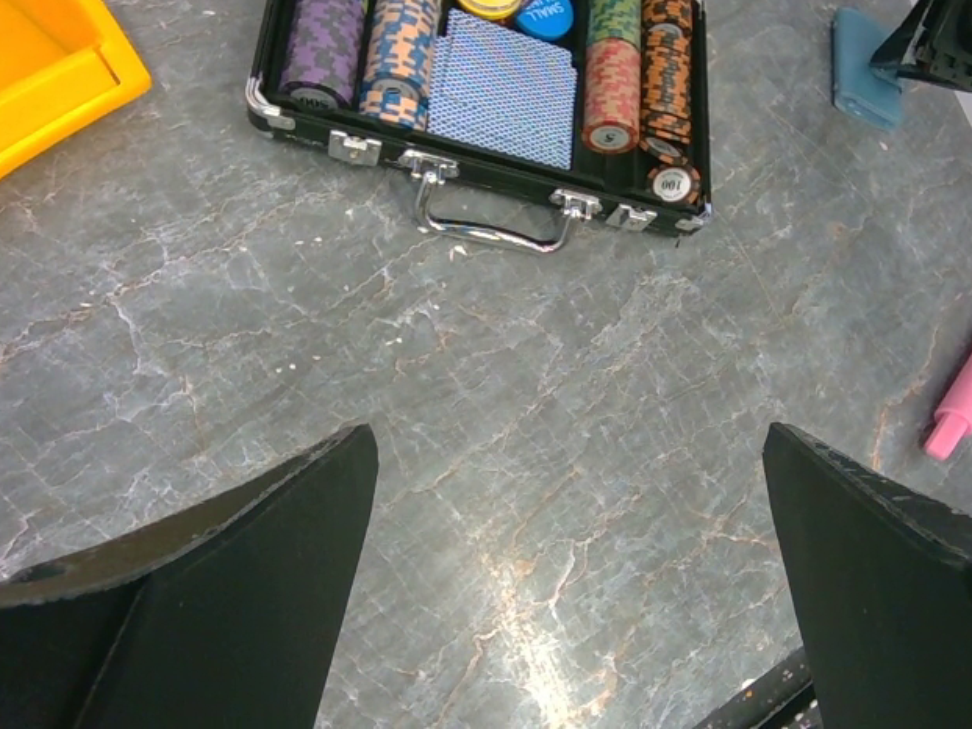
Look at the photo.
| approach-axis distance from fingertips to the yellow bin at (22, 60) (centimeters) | 26 |
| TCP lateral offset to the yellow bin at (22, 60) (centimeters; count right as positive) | -28 |
